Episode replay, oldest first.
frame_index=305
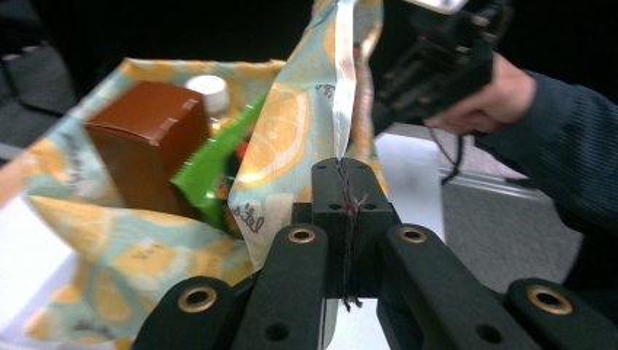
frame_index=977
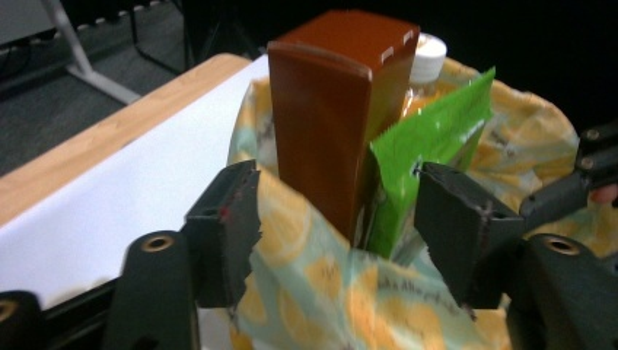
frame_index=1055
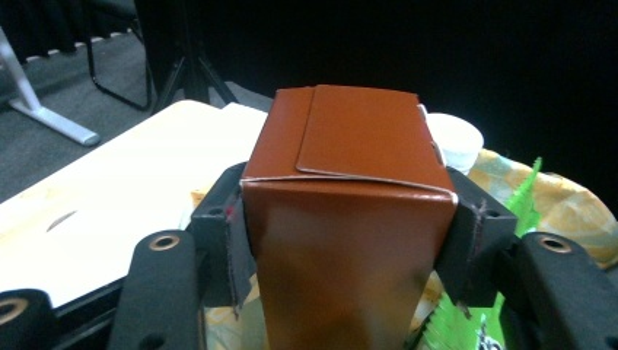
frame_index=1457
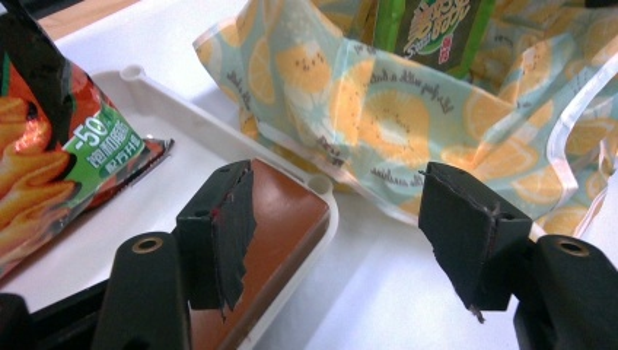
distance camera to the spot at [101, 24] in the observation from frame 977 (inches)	75.4
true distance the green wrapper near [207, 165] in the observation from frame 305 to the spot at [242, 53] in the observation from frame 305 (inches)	46.1
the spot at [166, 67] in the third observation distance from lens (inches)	51.7
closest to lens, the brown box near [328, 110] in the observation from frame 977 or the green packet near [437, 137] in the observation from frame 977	brown box
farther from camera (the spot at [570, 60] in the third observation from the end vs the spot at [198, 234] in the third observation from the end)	spot at [570, 60] in the third observation from the end
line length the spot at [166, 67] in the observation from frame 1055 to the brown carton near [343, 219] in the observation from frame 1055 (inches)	57.0
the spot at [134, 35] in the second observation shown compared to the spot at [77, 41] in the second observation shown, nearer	spot at [77, 41] in the second observation shown
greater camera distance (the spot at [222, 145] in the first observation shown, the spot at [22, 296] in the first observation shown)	spot at [22, 296] in the first observation shown
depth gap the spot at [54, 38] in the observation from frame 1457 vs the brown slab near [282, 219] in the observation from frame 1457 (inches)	7.5
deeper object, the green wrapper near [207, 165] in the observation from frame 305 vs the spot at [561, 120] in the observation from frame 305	spot at [561, 120] in the observation from frame 305
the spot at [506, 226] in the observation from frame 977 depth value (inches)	2.7
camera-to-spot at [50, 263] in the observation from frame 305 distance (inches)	12.6
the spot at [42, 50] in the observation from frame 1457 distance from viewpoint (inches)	5.9
